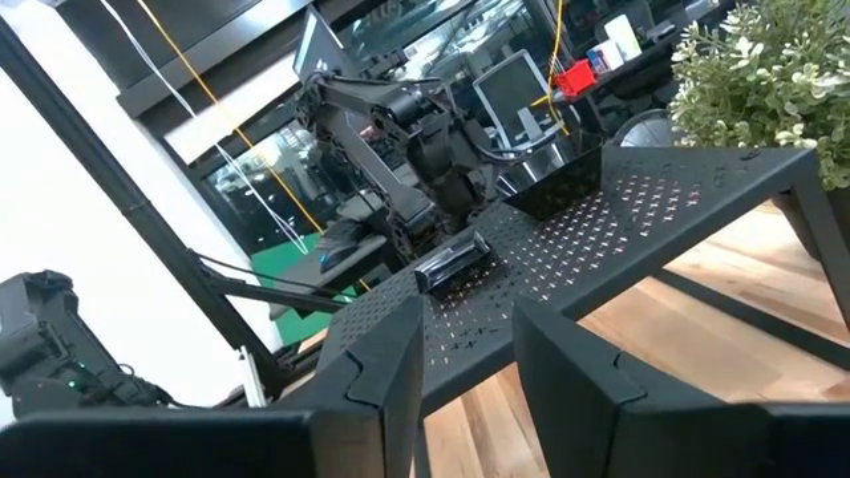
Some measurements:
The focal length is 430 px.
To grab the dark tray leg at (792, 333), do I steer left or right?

The side of the gripper that the dark tray leg at (792, 333) is on is the right.

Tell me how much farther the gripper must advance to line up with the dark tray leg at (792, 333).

The forward distance from the fingertips along the gripper's axis to the dark tray leg at (792, 333) is 6.8 inches.

